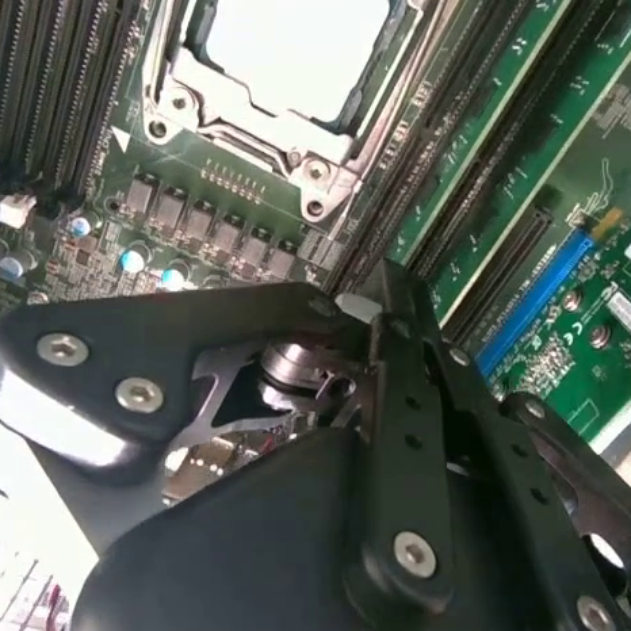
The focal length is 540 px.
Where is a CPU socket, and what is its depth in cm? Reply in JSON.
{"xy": [294, 84], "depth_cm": 16.0}
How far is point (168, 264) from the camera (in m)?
0.191
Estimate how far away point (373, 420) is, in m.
0.088
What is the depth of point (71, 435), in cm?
6.9
